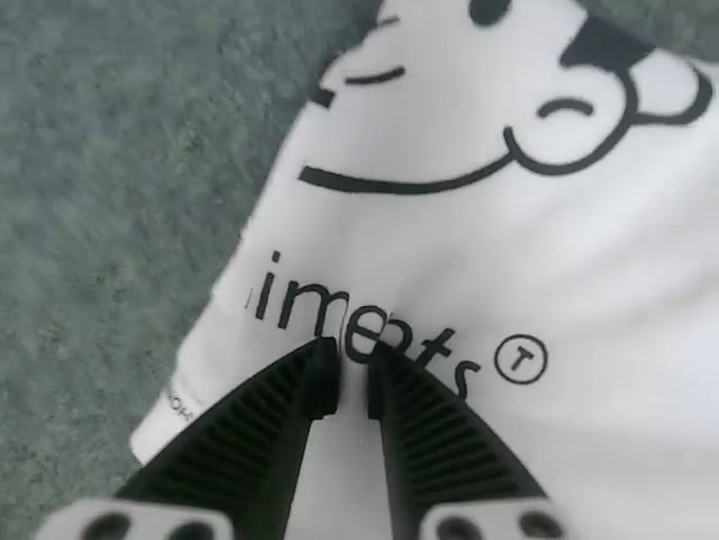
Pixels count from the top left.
- Which sits further from the lens, point (676,125) or point (118,273)?
- Point (118,273)
- Depth estimate for point (76,71), please. (in cm) Roughly is fine. Spell it out.
- Twenty-two centimetres
- depth from camera for point (136,70)
(in cm) Roughly is fine. Spell it out.
- Twenty-one centimetres
- How far is point (42,145) from where the picture was taken? (in cm) Roughly is fine. Spell it out.
- Twenty-two centimetres
- In the actual world, point (18,363) is how far from point (42,145)? (in cm) Roughly is fine. Spell it out.
- Nine centimetres
- Where along the depth axis is point (84,288), counting from the camera? (in cm) Roughly is fine. Spell it out.
- Twenty-one centimetres
